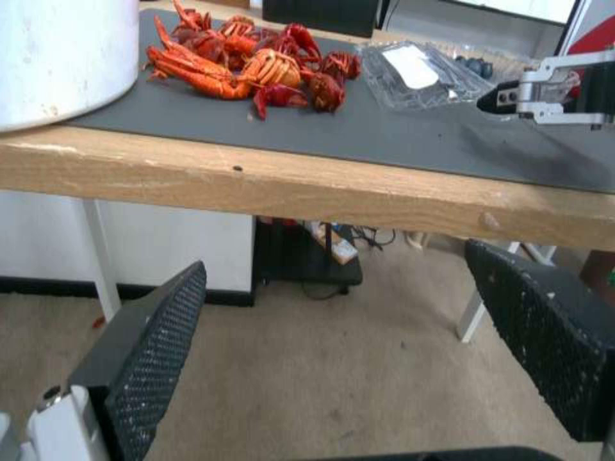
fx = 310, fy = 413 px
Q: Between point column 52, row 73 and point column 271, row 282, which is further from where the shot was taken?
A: Point column 271, row 282.
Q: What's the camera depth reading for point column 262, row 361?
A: ~1.016 metres.
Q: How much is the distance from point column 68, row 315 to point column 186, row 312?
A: ~1.199 metres.
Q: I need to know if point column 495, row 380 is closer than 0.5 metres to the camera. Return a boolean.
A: False
